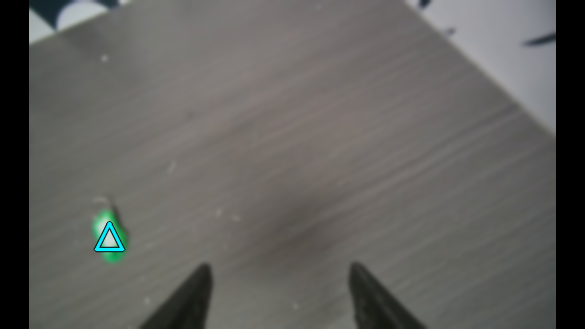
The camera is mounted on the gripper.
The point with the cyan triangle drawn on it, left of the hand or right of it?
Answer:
left
